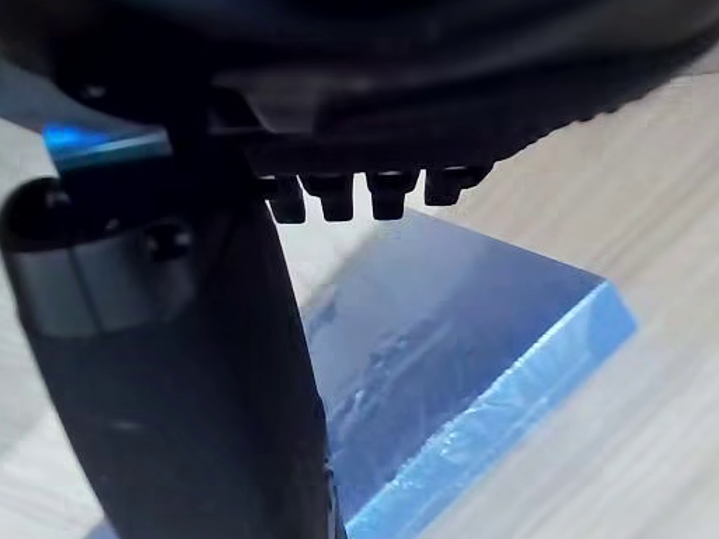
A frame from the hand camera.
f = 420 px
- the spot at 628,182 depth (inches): 12
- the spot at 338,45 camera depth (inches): 2
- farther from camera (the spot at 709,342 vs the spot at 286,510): spot at 709,342
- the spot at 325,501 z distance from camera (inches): 3
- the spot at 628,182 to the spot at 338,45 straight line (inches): 12
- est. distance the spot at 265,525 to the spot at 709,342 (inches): 8
